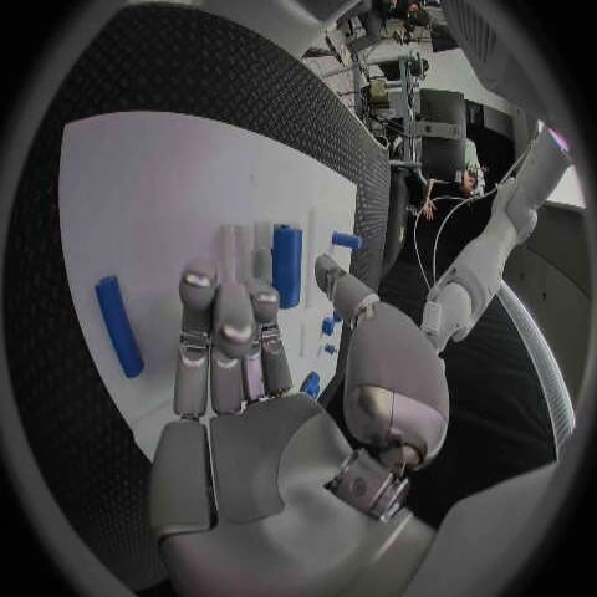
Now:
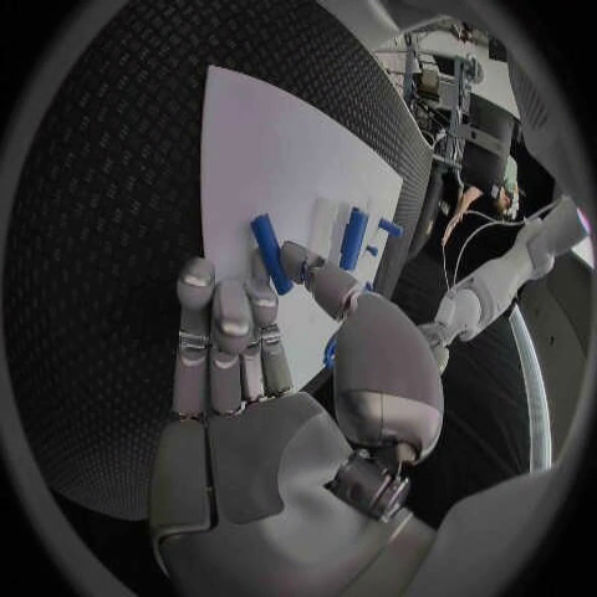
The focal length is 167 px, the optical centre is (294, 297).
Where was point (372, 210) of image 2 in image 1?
[319, 225]
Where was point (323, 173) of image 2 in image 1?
[230, 193]
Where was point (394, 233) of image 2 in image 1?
[355, 246]
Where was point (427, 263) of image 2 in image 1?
[405, 269]
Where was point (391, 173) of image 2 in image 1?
[341, 181]
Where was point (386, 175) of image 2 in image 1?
[332, 183]
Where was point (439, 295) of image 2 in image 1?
[422, 299]
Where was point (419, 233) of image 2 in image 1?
[391, 241]
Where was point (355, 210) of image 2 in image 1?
[283, 228]
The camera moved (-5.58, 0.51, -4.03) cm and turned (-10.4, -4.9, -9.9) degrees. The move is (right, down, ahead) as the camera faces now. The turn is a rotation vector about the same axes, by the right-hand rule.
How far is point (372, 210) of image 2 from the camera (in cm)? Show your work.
In image 1: (319, 225)
Lens distortion: too large to triangulate
Estimated depth ≈ 23.4 cm
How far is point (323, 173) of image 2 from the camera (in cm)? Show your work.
In image 1: (230, 193)
Lens distortion: too large to triangulate
Estimated depth ≈ 14.4 cm
